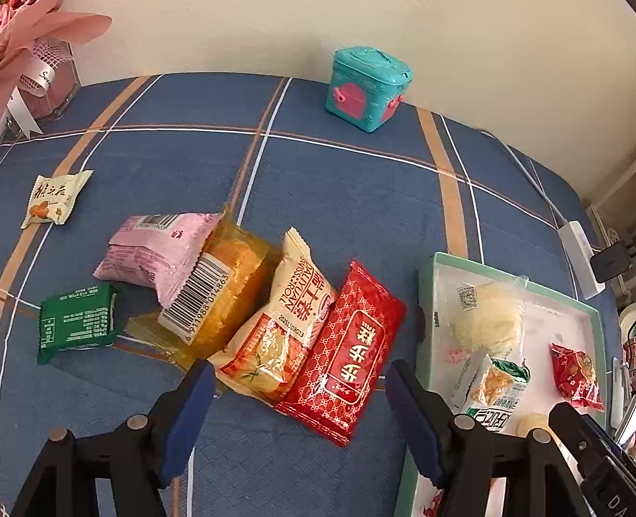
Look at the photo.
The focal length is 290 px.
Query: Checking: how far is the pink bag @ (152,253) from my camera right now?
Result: 0.15 m
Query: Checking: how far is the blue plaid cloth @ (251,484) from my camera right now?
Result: 0.14 m
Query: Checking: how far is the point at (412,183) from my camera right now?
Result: 0.29 m
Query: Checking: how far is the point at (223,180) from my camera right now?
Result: 0.25 m
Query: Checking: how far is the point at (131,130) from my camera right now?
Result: 0.27 m
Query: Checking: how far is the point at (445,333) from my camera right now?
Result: 0.21 m
